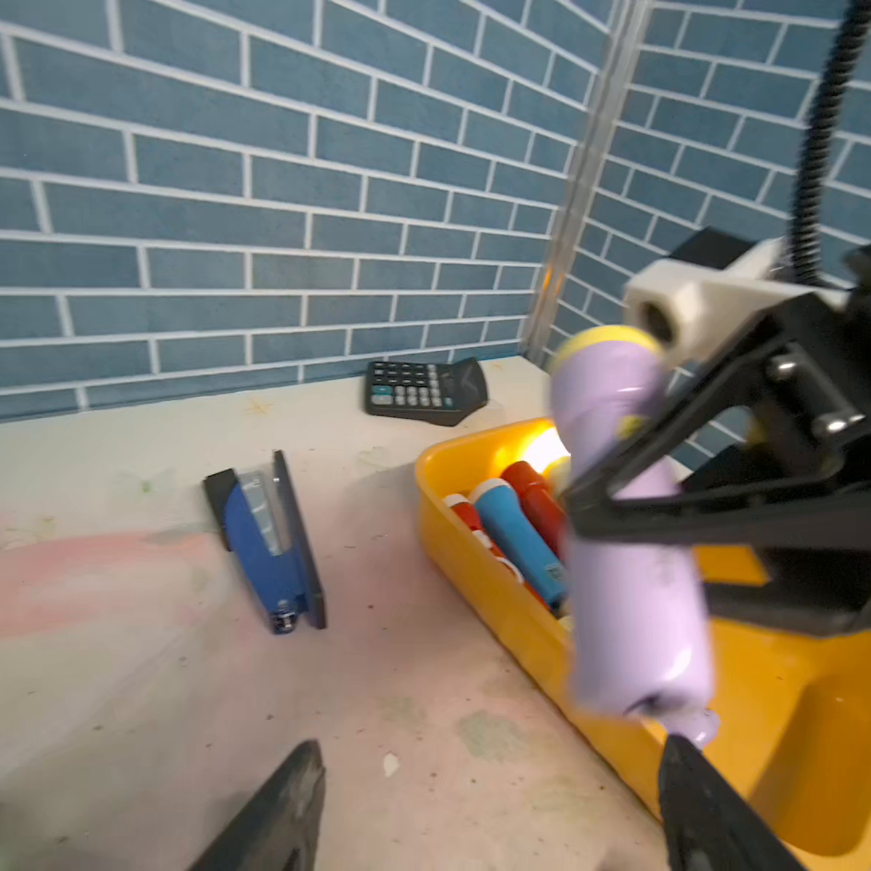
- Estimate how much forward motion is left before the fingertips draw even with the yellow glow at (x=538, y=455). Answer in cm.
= 38
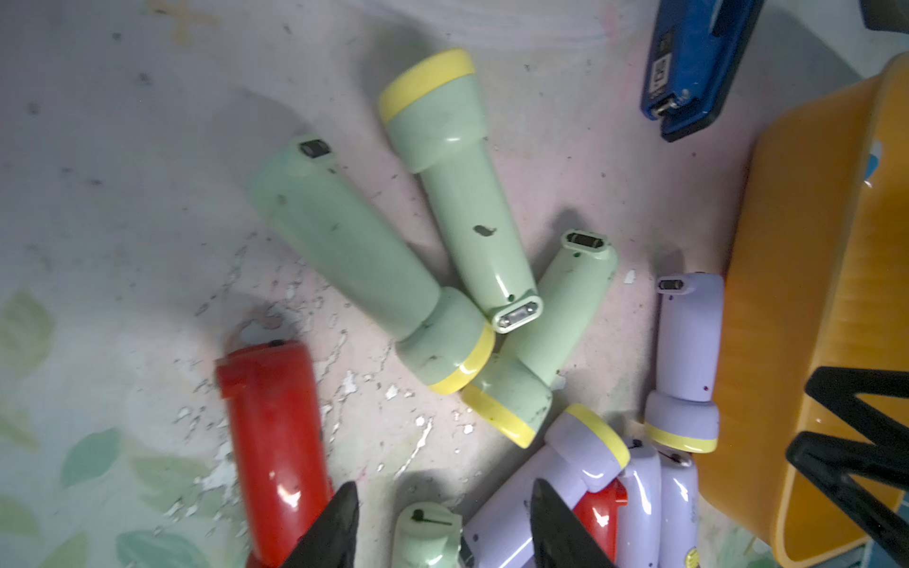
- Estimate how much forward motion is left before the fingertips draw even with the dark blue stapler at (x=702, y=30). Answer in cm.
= 18
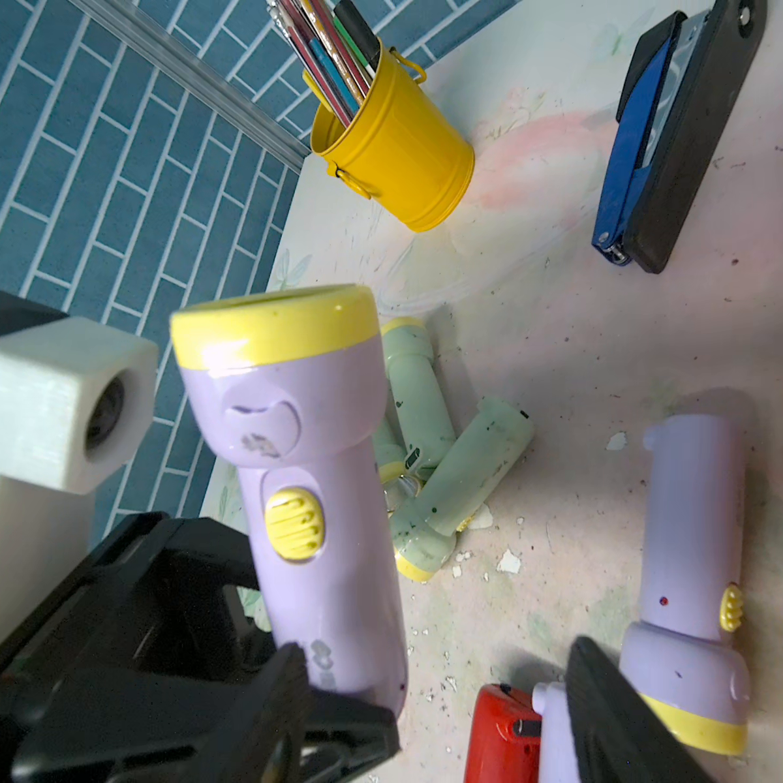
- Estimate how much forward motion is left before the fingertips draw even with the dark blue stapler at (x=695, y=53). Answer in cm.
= 23
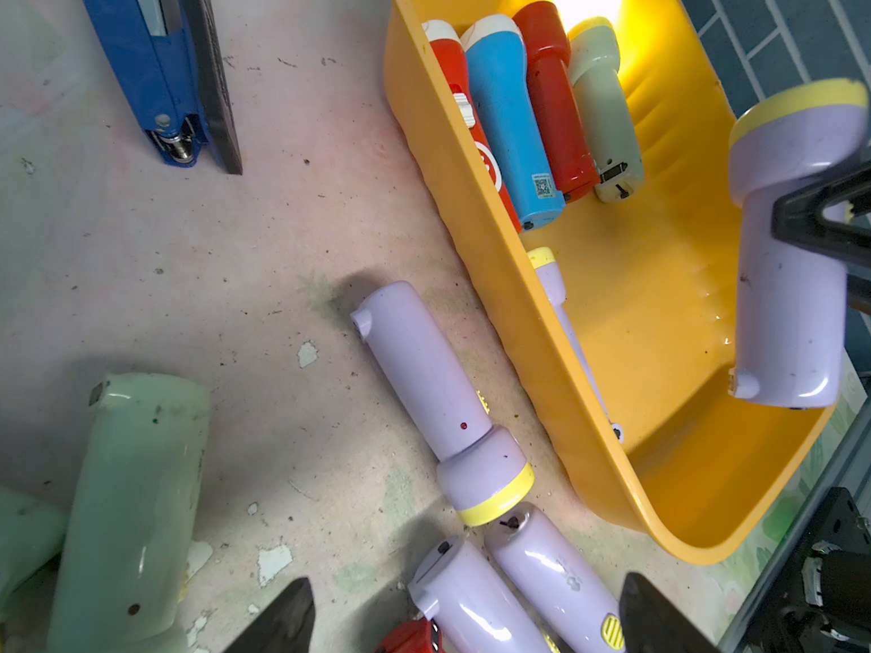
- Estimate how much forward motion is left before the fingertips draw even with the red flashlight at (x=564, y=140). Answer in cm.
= 22
